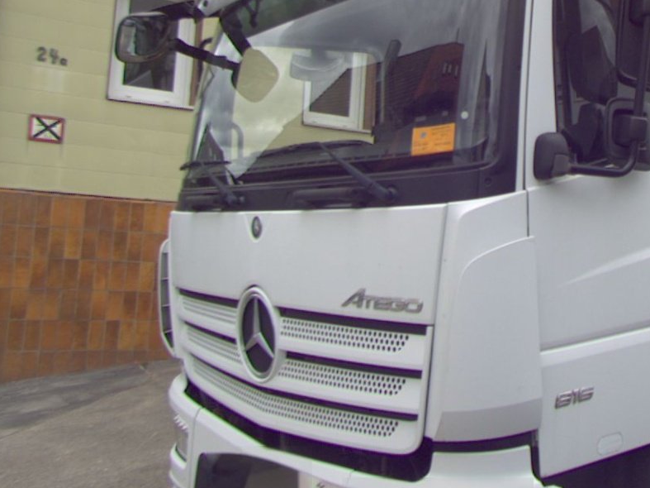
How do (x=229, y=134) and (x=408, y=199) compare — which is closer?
(x=408, y=199)

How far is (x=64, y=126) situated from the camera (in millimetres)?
7377

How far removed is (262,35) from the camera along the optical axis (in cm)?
397

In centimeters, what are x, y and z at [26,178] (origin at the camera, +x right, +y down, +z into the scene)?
(-241, -54, 730)

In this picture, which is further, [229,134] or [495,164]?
[229,134]

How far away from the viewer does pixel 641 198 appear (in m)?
2.39

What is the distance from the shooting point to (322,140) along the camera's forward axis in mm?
2612

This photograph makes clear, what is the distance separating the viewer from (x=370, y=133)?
2688 millimetres

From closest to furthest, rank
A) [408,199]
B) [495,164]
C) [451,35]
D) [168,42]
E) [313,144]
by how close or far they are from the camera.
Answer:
[495,164], [408,199], [313,144], [168,42], [451,35]

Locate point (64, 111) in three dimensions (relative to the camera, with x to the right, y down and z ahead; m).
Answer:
(-2.13, -1.08, 7.32)

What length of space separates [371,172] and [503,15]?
1.94 feet

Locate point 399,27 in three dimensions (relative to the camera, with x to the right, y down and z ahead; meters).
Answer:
(0.40, -1.12, 4.36)

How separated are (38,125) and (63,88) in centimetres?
36

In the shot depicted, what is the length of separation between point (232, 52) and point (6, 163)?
4006 mm

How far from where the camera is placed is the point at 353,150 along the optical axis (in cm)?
256

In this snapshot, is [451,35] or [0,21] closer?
[451,35]

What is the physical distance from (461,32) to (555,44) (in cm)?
226

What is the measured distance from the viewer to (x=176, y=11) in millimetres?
3744

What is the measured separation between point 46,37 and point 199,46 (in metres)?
3.92

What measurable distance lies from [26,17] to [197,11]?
12.9 feet

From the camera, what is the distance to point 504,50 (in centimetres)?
216

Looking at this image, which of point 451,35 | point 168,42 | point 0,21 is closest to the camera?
point 168,42

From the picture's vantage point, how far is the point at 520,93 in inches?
83.4
